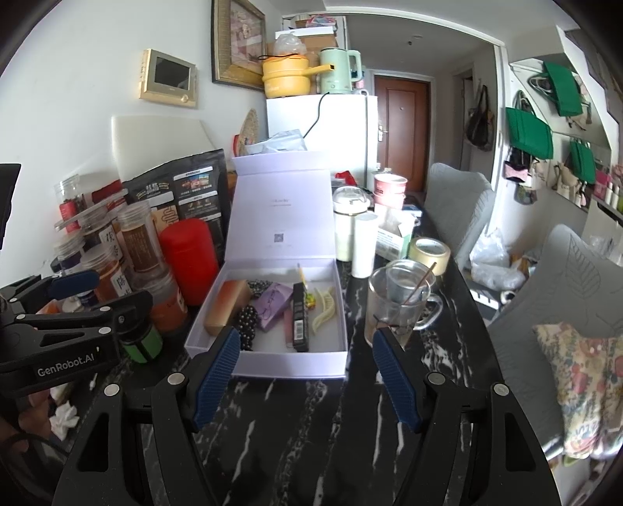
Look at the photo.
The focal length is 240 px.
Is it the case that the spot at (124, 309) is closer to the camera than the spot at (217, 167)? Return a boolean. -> True
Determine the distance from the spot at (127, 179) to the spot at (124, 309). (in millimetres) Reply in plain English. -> Approximately 458 millimetres.
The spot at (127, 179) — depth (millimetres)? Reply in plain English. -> About 400 millimetres.
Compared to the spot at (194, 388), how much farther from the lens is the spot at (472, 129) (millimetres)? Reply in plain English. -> 1413 millimetres behind.
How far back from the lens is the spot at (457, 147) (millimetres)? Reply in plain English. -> 2318 millimetres, roughly.
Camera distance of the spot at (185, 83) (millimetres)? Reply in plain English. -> Estimated at 484 millimetres.
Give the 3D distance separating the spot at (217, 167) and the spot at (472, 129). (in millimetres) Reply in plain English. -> About 2193 millimetres, straight-line.
